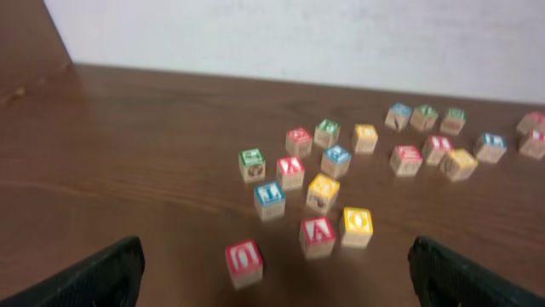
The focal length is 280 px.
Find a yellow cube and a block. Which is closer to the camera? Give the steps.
Yellow cube: at (324, 186), depth ≈ 34.2 cm
Block: at (244, 263), depth ≈ 26.6 cm
Compare the depths: 26.6 < 34.2
Closer to the camera: block
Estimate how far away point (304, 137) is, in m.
0.411
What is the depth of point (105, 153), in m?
0.416
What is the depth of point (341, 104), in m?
0.539
